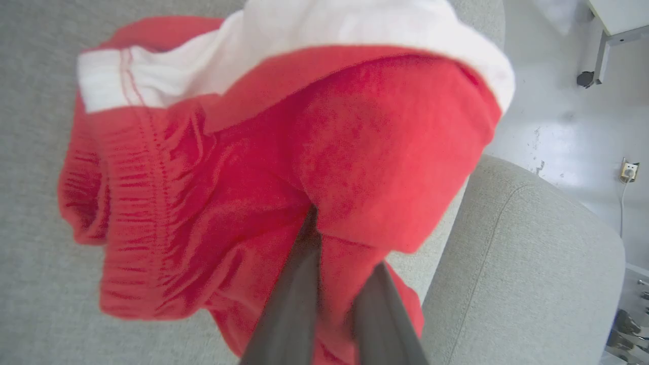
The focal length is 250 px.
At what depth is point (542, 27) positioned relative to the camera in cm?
82.6

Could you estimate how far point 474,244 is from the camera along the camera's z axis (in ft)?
1.010

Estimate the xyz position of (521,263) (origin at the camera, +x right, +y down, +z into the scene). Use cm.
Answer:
(25.9, 10.9, 32.6)

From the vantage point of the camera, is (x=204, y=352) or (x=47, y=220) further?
(x=204, y=352)

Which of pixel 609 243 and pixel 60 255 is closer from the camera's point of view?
pixel 60 255

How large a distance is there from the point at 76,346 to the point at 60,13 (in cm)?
15.8

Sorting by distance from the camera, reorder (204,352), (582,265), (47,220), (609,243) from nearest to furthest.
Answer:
(47,220), (204,352), (582,265), (609,243)

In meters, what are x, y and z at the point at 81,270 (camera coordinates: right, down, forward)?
(-0.118, 0.043, 0.116)

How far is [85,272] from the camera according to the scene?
11.8 cm

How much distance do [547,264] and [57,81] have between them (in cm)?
51.9

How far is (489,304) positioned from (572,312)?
19.6cm

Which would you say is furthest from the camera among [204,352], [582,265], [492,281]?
[582,265]

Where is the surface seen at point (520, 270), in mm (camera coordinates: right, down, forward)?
(258, 119, 327)

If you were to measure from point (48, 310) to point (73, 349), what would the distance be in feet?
0.081

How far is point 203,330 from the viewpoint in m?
0.147

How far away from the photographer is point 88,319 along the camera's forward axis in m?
0.119

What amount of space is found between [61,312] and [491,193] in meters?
0.394

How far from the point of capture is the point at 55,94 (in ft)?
0.339

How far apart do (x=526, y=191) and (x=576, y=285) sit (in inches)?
8.33

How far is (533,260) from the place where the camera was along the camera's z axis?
33.3 centimetres

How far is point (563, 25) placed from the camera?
2.759 feet

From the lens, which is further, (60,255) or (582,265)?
(582,265)

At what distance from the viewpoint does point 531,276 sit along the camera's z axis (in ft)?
1.098
